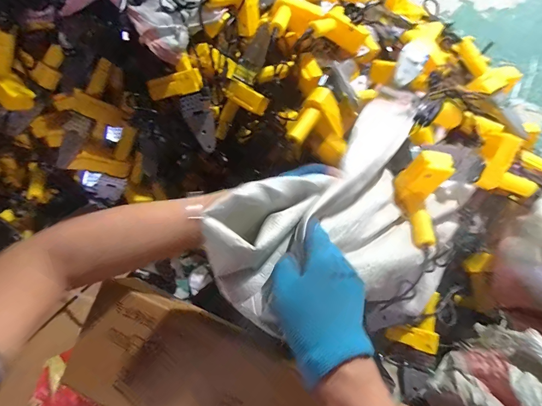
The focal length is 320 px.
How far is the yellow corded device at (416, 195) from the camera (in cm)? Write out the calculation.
Opposite edges: (441, 151), (416, 247)
Real span: about 17.3 cm
Apparent span = sqrt((441 - 416)^2 + (247 - 151)^2) = 99 px
Depth = focal length * real span / apparent span = 320 * 17.3 / 99 = 55.9 cm
